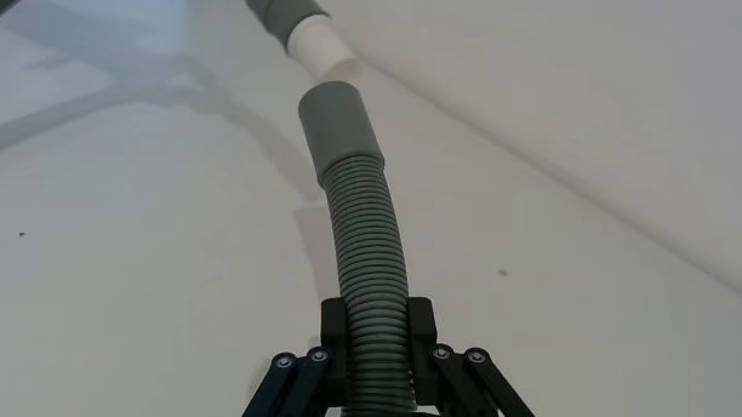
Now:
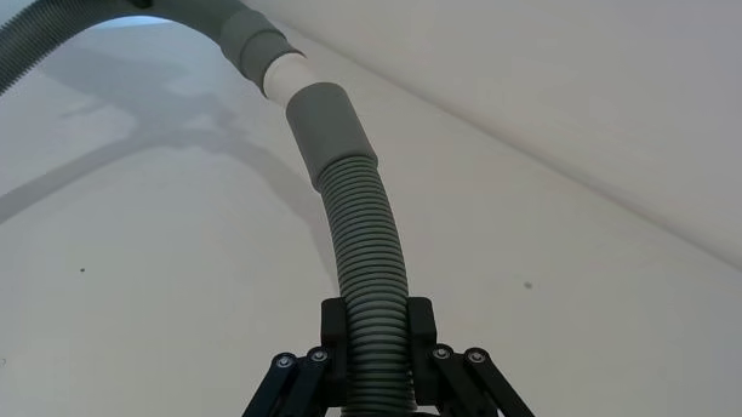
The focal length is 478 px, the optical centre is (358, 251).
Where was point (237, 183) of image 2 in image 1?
[215, 152]
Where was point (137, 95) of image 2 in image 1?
[107, 51]
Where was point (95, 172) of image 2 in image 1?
[57, 129]
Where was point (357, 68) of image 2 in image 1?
hidden
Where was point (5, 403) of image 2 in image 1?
out of view
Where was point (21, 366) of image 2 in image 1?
out of view
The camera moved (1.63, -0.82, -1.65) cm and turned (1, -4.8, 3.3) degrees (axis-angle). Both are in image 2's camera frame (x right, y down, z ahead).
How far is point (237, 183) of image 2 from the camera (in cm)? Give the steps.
In image 1: (215, 152)
Lens distortion: small
Corrected for the turn = (215, 152) rotated by (-1, 4.8, -3.3) degrees = (253, 170)
Disparity in x = 253 - 237 = 16 px
Pixels from centre = 253 - 358 = -105 px
Depth = (focal length * move right - pixels from centre * move ahead) / disparity = (478 * 1.63 - (-105) * (-1.65)) / 16 = (779.14 - 173.25) / 16 = 605.89 / 16 = 37.9 cm
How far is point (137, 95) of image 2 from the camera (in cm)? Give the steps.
In image 1: (107, 51)
Lens distortion: small
Corrected for the turn = (107, 51) rotated by (-1, 4.8, -3.3) degrees = (147, 81)
Disparity in y = 81 - 95 = -14 px
Pixels from centre = 81 - 251 = -170 px
Depth = (focal length * move down - pixels from centre * move ahead) / disparity = (478 * (-0.82) - (-170) * (-1.65)) / (-14) = (-391.96 - 280.5) / (-14) = -672.46 / (-14) = 48.0 cm
